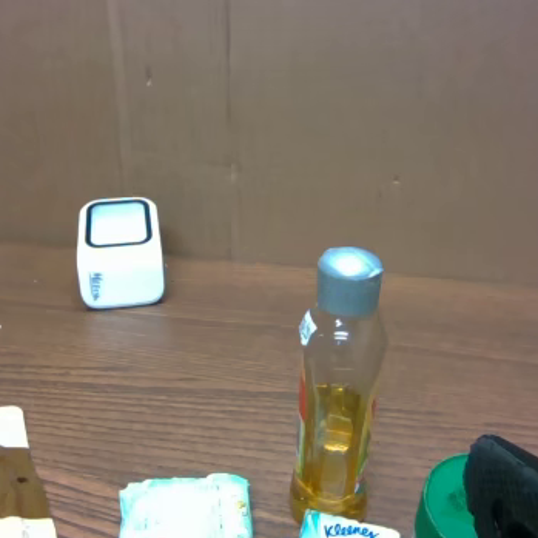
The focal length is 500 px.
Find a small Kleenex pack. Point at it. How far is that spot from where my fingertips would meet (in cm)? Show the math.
Where the fingertips would meet: pixel (225, 458), depth ≈ 9.5 cm
Small Kleenex pack: pixel (339, 531), depth ≈ 26.1 cm
Forward = object depth − fingertip depth = 26.1 − 9.5 = 16.6 cm
Right of the fingertips ≈ 6.0 cm
Down from the fingertips ≈ 9.9 cm
Distance = √(forward² + right² + down²) = √(16.6² + 6.0² + 9.9²) = 20.2 cm
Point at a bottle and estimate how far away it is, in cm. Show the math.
Location: (342, 333)
Edges: (299, 383), (375, 387)
Apparent size = √((375 − 299)² + (387 − 383)²) = 76 px
Physical size ≈ 3.7 cm
Depth = focal length × physical size / apparent size = 500 × 3.7 / 76 = 24.3 cm
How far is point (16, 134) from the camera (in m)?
0.677
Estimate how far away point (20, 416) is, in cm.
38.0
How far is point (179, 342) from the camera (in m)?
0.479
